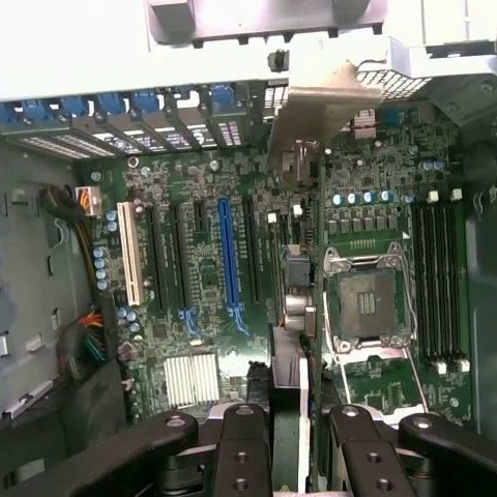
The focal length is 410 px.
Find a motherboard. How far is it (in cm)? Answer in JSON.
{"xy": [207, 247], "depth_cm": 35.0}
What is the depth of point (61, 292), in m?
0.304
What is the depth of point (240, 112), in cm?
23.5
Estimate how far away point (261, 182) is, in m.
0.347
